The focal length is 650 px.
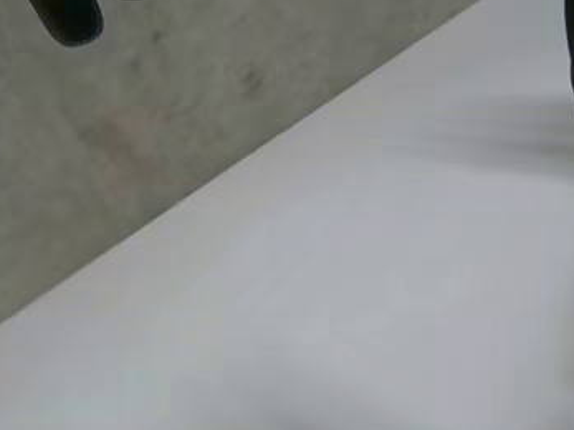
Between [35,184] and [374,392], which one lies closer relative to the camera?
[374,392]

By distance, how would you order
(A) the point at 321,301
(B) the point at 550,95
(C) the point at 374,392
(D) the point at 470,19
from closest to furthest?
1. (C) the point at 374,392
2. (A) the point at 321,301
3. (B) the point at 550,95
4. (D) the point at 470,19

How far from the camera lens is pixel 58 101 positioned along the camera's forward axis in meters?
0.655

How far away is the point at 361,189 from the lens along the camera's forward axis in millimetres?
552

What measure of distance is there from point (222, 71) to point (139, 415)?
16.99 inches

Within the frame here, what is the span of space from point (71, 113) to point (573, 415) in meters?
0.549

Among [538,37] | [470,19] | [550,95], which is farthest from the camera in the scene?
[470,19]

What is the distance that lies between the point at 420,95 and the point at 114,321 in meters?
0.384

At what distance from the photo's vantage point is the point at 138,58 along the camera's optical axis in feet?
2.255

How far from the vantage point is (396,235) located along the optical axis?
0.462m

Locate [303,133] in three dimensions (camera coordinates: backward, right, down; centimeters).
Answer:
(-75.1, 2.0, -9.5)

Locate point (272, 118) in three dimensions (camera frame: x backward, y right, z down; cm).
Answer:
(-77.9, -1.7, -11.7)

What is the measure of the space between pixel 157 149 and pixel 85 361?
27.4 cm

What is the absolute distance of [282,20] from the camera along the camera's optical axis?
76.4 centimetres

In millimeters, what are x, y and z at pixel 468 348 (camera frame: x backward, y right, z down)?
(-337, 96, 70)

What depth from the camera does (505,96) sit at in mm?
581

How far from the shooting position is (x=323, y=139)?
69.7 centimetres

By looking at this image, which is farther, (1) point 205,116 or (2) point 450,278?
(1) point 205,116

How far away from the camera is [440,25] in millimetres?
889

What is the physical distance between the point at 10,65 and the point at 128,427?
0.385 m

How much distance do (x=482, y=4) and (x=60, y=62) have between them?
0.569 meters

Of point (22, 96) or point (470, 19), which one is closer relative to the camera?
point (22, 96)

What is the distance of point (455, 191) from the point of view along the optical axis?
1.565ft
